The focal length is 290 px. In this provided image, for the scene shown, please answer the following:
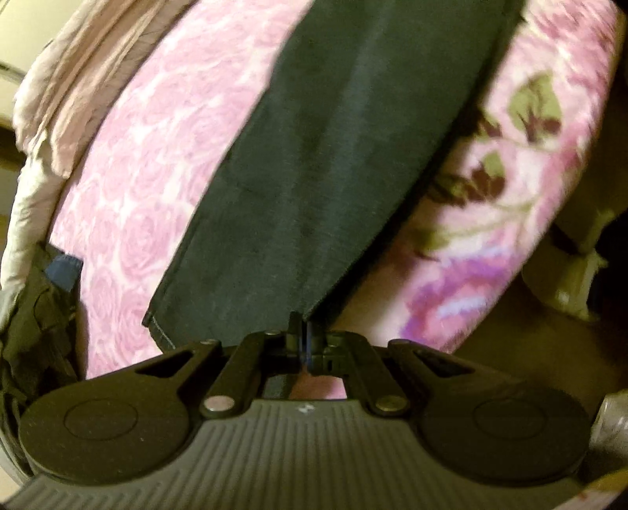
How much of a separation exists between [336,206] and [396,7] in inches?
8.42

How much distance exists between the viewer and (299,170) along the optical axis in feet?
0.73

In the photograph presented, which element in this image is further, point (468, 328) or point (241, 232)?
point (241, 232)

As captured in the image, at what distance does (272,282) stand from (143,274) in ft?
0.66

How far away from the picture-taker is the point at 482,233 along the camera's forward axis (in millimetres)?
165

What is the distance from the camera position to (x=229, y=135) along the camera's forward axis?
29.1cm

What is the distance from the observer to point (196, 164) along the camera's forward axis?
30.9 centimetres

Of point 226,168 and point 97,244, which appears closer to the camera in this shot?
point 226,168

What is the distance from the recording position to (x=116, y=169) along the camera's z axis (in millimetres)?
422

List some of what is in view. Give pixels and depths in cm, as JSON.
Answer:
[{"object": "rose-patterned pink cover", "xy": [130, 188], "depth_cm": 38.2}, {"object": "legs", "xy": [334, 157], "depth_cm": 21.3}]

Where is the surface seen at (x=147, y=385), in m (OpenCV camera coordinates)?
(-0.041, 0.034, 0.061)

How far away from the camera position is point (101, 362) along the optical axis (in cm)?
35.0

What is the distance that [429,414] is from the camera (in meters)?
0.05

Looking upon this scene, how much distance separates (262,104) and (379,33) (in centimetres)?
13.1

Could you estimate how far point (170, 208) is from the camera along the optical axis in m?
0.32

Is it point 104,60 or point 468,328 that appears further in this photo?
point 104,60

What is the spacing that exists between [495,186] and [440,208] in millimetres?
43

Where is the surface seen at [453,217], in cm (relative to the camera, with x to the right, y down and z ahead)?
(9.4, -2.2, 17.5)
